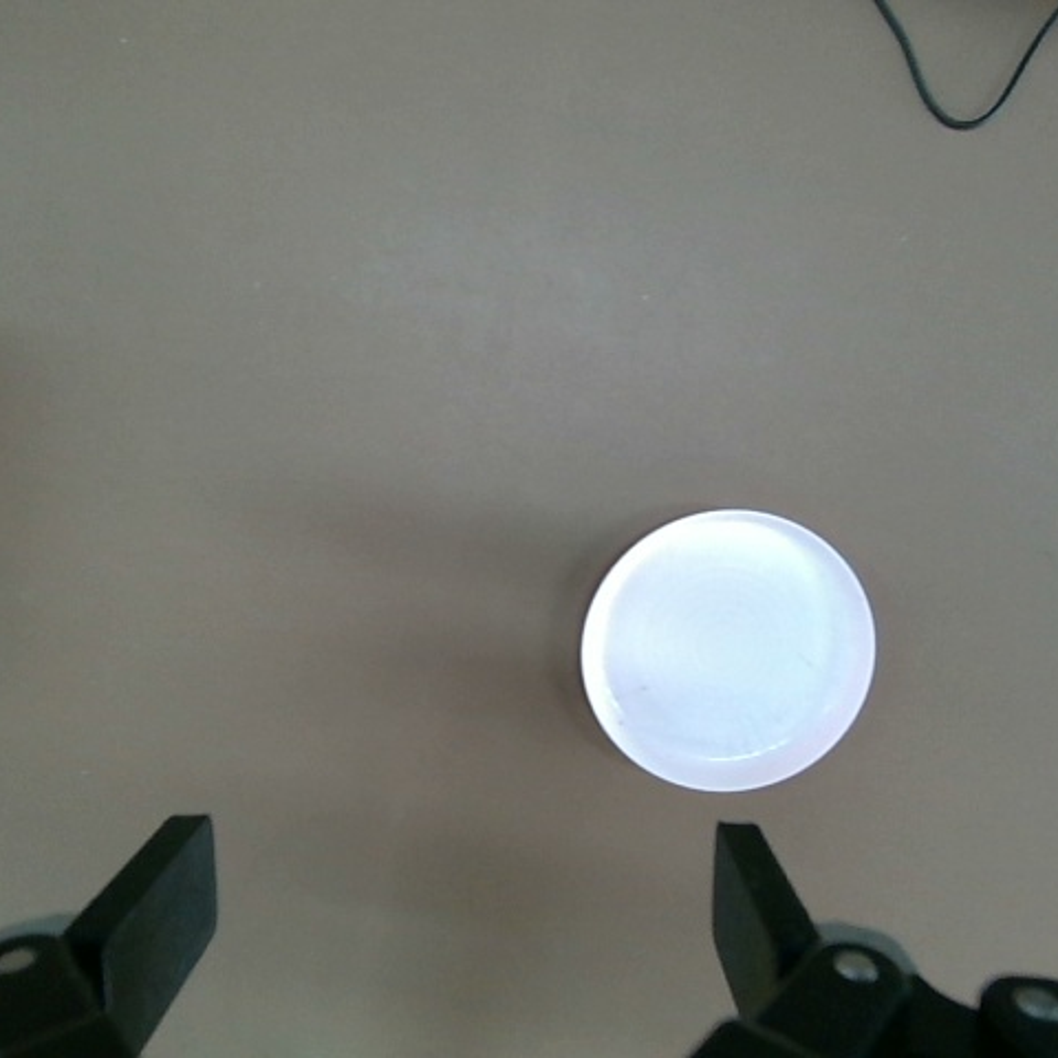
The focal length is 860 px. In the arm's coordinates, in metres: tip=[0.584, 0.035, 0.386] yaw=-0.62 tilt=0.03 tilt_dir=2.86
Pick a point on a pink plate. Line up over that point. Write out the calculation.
Pink plate: at (726, 653)
Spot straight below the gripper: (523, 548)
Error right in the image ≈ 0.130 m
Error up in the image ≈ -0.069 m
Image right, in the arm's axes = (cos(yaw), sin(yaw)) = (cos(-0.62), sin(-0.62)) = (0.814, -0.581)
Image up, in the arm's axes = (-sin(yaw), cos(yaw)) = (0.581, 0.814)
Move = error right × image right + error up × image up = 0.130 × (0.814, -0.581) + (-0.069) × (0.581, 0.814) = (0.066, -0.132) m
Target = tip + move = (0.584, 0.035) + (0.066, -0.132) = (0.650, -0.097) m
Length of the move = √(0.066² + (-0.132)²) = 0.148 m
Lined up already (within 0.02 m)? 0.148 ≥ 0.02, so no
